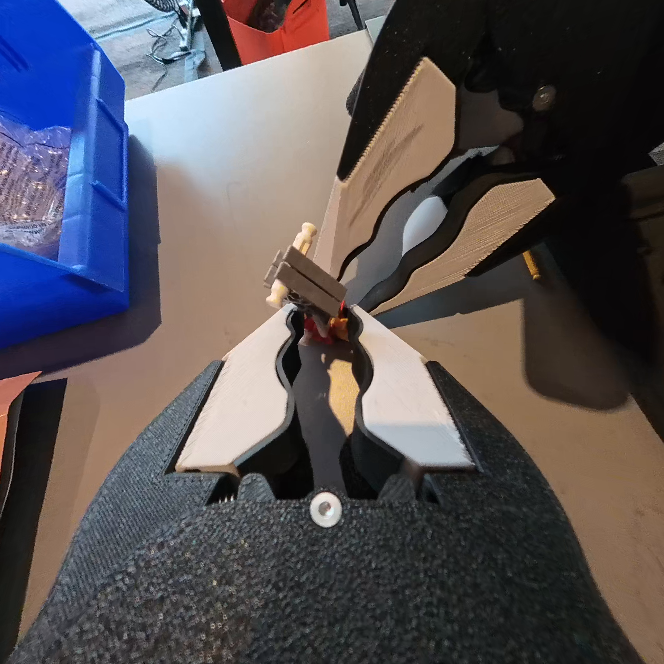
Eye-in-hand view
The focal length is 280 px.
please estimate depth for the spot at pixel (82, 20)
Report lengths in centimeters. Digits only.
185.2
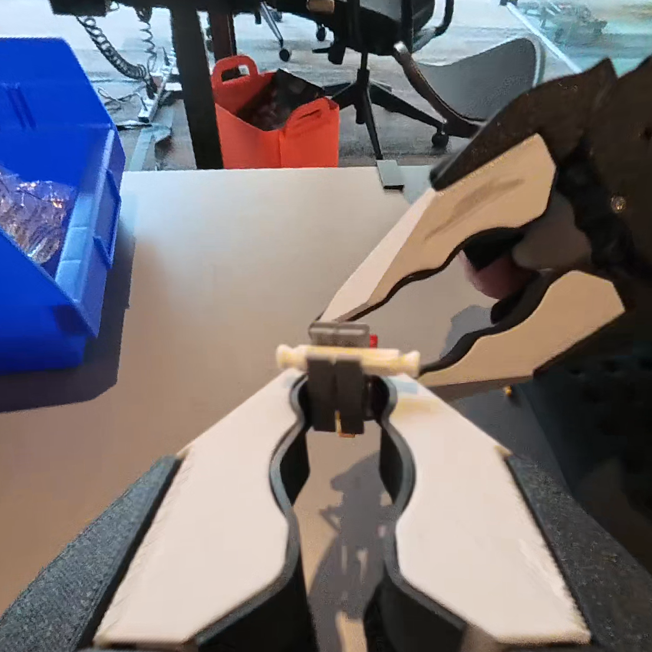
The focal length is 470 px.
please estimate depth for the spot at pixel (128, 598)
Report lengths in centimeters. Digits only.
6.3
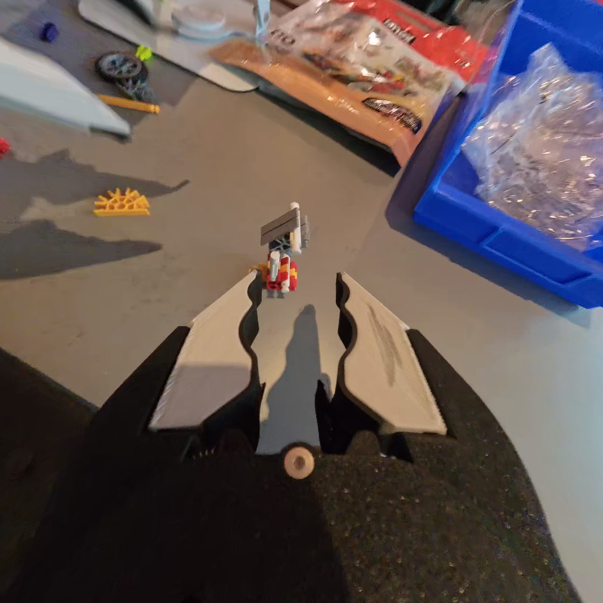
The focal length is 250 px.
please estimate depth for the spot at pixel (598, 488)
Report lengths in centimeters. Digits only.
18.5
